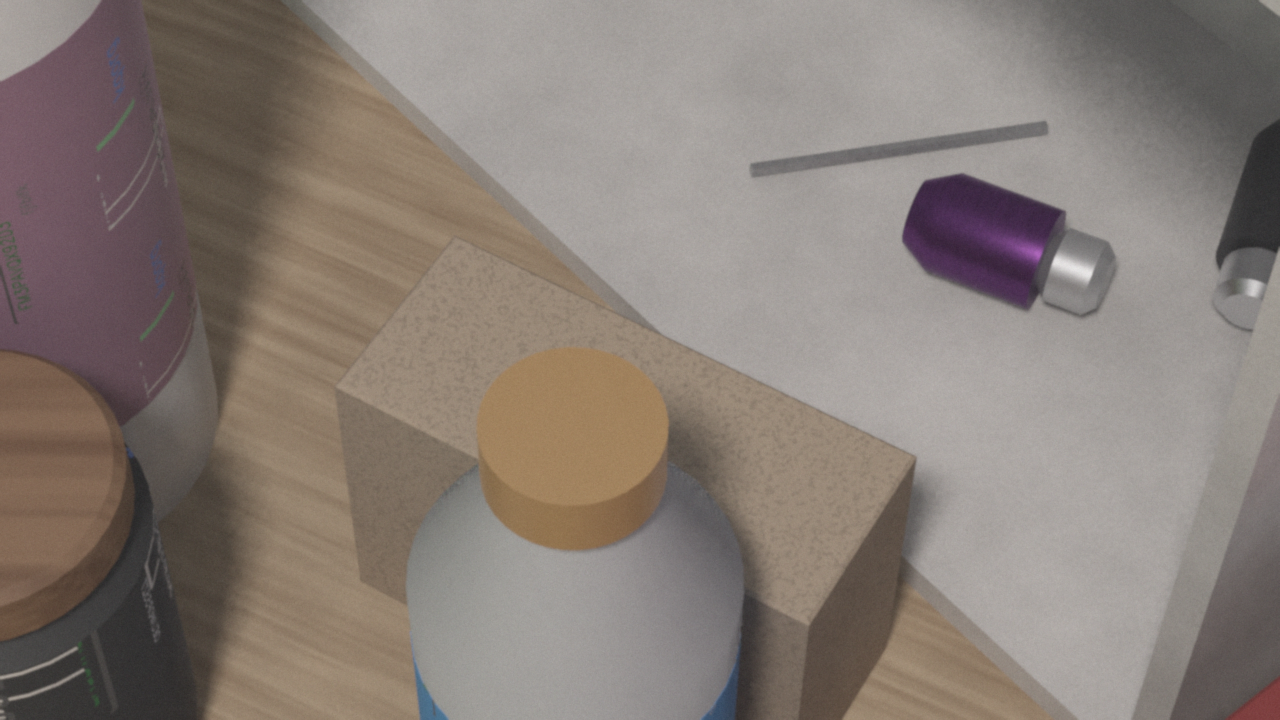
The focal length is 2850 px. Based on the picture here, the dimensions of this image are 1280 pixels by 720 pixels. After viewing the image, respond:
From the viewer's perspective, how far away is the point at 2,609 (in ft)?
1.61

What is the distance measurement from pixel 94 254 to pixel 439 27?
0.559 ft

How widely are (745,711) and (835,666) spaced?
0.02 metres

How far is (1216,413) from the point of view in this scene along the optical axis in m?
0.62

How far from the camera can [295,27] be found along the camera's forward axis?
694 mm

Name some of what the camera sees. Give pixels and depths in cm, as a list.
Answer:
- plug [1005,245]: 62.1 cm

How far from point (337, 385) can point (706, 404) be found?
2.78 inches

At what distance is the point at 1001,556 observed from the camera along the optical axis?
599 mm

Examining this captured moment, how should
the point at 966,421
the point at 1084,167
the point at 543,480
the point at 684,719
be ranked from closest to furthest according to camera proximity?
the point at 543,480 < the point at 684,719 < the point at 966,421 < the point at 1084,167

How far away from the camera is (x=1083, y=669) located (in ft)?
1.91

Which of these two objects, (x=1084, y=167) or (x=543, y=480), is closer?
(x=543, y=480)

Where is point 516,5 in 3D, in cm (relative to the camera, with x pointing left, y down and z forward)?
(3.0, -8.6, 68.9)

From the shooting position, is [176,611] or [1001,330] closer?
[176,611]

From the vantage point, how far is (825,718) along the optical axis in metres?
0.57

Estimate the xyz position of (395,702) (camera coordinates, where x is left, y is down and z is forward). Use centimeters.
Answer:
(5.0, 7.1, 58.6)

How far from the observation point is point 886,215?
65.2cm

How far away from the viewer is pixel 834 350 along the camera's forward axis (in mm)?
630

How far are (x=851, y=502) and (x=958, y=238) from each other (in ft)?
0.37
